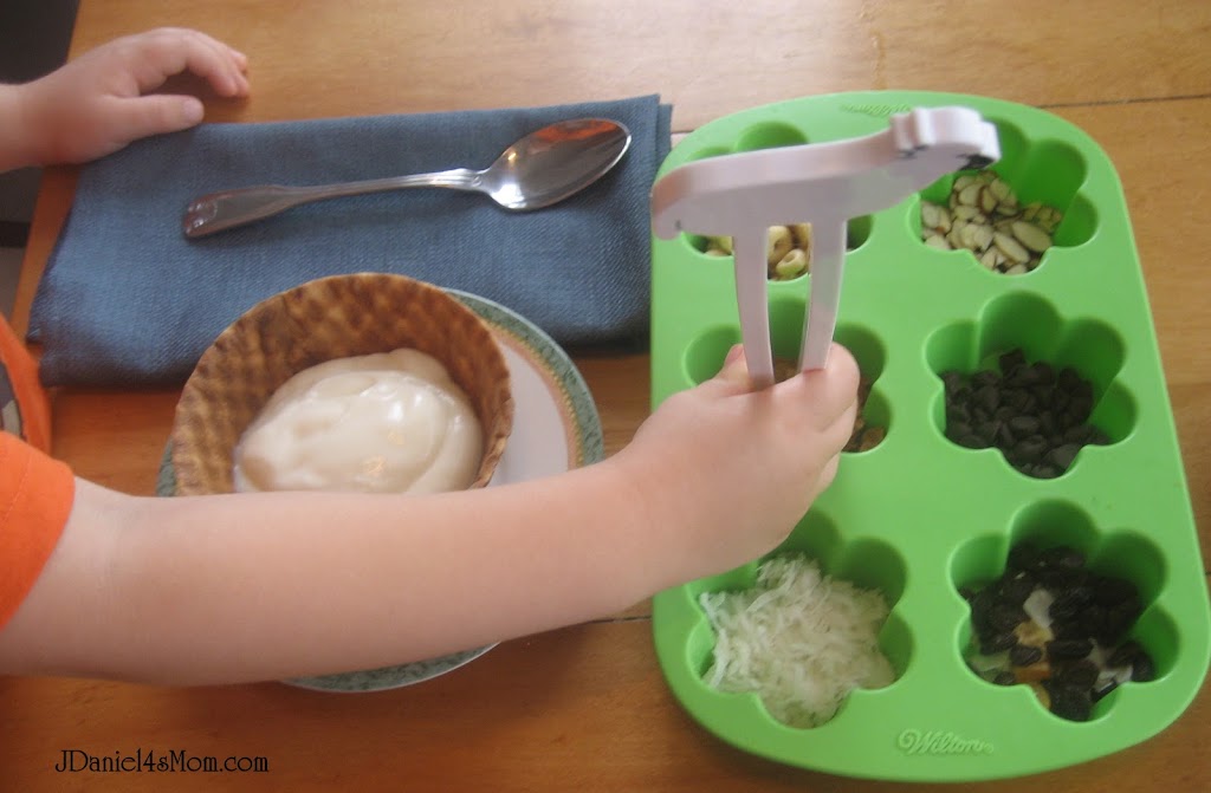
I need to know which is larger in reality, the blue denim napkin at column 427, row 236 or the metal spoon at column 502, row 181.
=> the blue denim napkin
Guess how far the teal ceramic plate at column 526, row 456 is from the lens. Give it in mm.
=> 490 millimetres
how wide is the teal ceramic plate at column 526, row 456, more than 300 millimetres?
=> no
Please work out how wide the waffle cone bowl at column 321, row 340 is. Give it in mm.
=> 119 millimetres
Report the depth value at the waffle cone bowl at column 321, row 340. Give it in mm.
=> 498 millimetres
